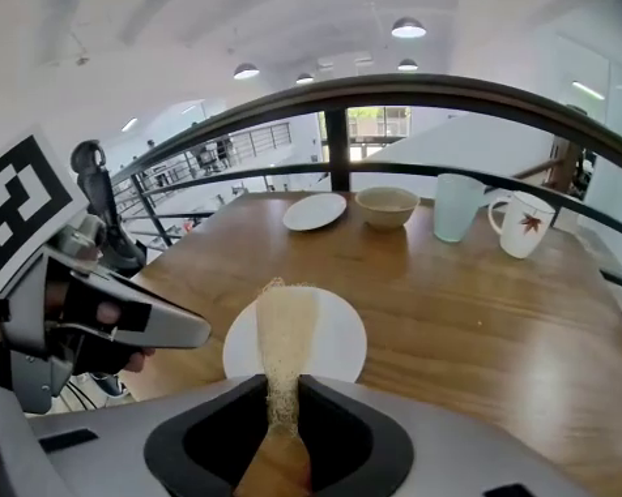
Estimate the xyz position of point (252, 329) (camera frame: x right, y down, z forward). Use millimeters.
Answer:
(-68, 95, 213)

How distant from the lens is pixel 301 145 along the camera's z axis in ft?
15.103

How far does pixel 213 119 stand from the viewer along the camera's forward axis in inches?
23.51

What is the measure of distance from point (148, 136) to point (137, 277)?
195.83 inches

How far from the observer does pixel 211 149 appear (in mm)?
3676

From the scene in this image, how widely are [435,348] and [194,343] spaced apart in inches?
8.99

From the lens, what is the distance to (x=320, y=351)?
0.613 ft

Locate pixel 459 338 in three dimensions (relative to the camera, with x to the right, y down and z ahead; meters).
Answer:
(0.166, 0.092, 0.179)

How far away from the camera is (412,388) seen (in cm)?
14.7

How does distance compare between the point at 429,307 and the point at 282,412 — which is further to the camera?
the point at 429,307

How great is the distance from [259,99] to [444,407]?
74.7 centimetres

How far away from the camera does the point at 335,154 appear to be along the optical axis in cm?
56.0

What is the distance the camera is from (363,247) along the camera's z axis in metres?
0.329

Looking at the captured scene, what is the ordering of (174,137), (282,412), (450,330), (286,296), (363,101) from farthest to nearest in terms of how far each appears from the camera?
(174,137)
(363,101)
(450,330)
(286,296)
(282,412)

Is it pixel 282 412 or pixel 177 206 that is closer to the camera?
pixel 282 412

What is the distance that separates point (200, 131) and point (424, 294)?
2.781 ft

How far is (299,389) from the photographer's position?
84 millimetres

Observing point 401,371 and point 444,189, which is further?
point 444,189

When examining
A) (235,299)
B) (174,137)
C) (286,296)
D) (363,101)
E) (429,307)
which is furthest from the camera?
(174,137)

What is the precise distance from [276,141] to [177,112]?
7.128 ft

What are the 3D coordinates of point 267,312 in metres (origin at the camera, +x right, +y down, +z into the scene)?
(-0.029, 0.042, 0.123)

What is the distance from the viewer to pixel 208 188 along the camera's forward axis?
11.675ft

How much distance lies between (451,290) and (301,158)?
5038mm
